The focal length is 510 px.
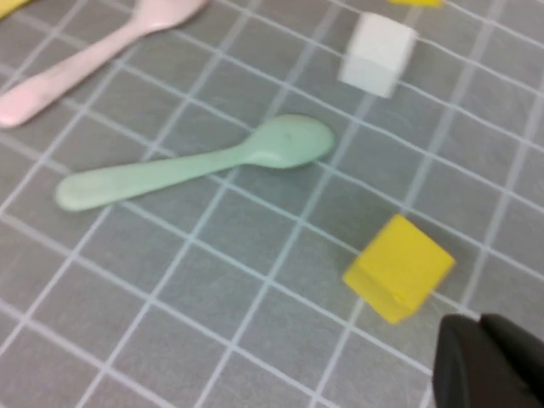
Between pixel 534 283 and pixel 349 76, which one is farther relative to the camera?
pixel 349 76

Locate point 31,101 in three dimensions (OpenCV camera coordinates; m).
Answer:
(-0.138, -0.066, 0.301)

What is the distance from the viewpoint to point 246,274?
278mm

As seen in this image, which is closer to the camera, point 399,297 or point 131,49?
point 399,297

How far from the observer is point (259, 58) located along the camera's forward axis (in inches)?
13.13

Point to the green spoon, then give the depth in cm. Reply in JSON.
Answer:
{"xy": [205, 162], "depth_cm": 29.6}

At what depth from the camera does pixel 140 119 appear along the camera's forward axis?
0.310 metres

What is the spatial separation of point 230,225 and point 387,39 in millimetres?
146

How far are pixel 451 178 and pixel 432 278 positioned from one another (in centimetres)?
8.8

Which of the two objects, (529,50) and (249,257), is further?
(529,50)

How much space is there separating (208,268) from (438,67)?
20.1cm

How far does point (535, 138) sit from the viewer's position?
12.81 inches

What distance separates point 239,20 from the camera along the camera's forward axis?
34.4cm

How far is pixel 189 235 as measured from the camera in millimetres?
284

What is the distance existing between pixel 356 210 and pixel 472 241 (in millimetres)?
68

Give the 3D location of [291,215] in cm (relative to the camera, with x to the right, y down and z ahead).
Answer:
(1.2, 0.0, 29.3)

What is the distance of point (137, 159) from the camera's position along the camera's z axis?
30.0cm

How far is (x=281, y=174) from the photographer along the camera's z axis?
30.2 cm
